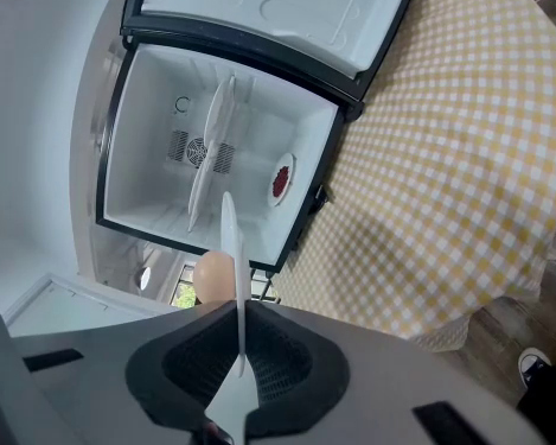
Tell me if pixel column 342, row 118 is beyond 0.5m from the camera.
No
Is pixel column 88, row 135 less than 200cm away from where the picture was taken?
Yes
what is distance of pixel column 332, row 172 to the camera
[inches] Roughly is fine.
16
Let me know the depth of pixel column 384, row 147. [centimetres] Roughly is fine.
27
